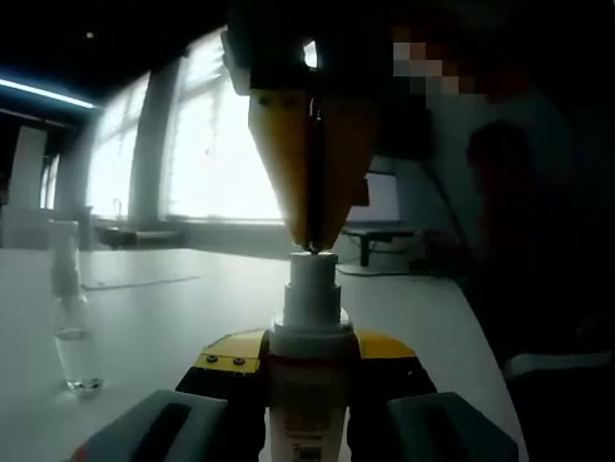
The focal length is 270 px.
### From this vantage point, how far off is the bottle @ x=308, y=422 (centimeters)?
7.9 cm

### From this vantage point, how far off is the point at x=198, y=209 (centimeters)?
188.0 cm

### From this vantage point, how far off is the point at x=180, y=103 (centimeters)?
203.7 cm

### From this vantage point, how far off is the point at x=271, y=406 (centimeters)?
8.3 cm

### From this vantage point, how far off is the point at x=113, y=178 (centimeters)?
247.7 cm

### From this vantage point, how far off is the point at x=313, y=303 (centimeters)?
8.6 cm

